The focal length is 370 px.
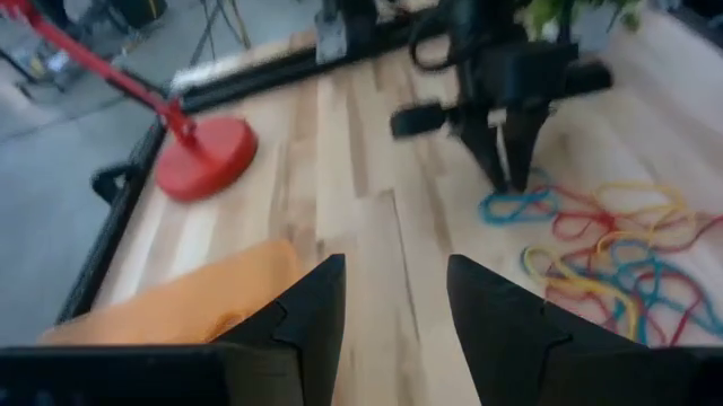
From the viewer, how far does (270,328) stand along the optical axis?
0.206 feet

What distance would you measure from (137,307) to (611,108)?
48.9 centimetres

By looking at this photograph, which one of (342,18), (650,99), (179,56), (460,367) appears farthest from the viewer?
(179,56)

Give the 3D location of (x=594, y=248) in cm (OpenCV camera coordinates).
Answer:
(18.1, 3.3, 28.5)

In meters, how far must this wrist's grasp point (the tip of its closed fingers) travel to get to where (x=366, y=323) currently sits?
0.207

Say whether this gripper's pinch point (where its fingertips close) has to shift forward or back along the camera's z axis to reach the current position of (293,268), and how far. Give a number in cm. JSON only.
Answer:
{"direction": "forward", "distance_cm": 17.7}

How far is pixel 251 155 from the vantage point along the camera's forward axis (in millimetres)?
486

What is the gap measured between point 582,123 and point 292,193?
318mm

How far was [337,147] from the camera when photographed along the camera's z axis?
45.5cm

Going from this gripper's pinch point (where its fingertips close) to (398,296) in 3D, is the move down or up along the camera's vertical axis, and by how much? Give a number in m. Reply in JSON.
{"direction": "down", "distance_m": 0.057}

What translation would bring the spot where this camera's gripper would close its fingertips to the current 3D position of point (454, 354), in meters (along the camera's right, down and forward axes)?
(0.056, 0.090, 0.158)

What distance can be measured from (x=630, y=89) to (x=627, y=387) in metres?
0.438

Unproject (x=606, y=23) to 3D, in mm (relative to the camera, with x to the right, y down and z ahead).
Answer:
(268, -204, 401)

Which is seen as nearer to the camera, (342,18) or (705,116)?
(705,116)

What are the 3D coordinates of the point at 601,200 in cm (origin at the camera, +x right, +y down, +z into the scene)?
(20.2, -0.5, 30.9)

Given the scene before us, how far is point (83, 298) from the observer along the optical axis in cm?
40.0

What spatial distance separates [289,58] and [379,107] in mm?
220

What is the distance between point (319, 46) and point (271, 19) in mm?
2481

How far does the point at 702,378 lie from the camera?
0.115ft

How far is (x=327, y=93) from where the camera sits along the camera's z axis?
53.8cm

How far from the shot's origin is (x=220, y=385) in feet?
0.115

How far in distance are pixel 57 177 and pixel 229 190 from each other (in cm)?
263.5

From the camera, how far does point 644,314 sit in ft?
0.810

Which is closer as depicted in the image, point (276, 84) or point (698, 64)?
point (698, 64)

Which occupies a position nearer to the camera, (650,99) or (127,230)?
(650,99)

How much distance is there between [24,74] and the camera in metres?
3.093

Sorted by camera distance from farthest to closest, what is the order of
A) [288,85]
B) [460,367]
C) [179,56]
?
[179,56], [288,85], [460,367]
